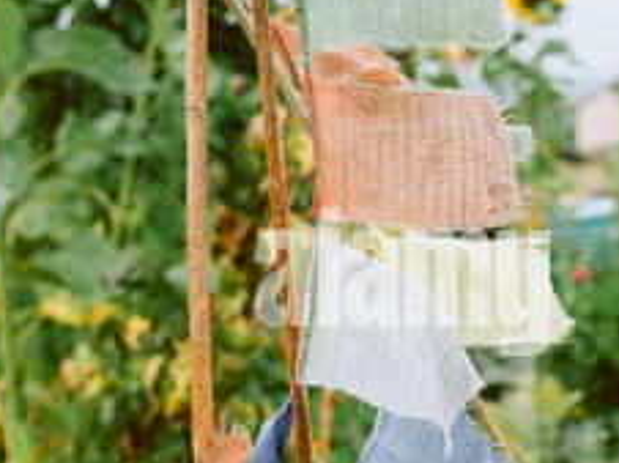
Please tell me whether pixel 1,168 or the peach fabric flag at 403,146 is farther from the camera.
Answer:
Pixel 1,168.
Pixel 393,26 closer than 100 centimeters to the lens? True or false?
Answer:
True.
Guess how far pixel 346,190 is from the lens.
Answer:
76.8 centimeters.
What is the distance between the camera and pixel 409,212?
Answer:
77.2 centimeters.
Next, the distance between the peach fabric flag at 403,146 and pixel 393,26.
Answer:
9.0 centimeters.
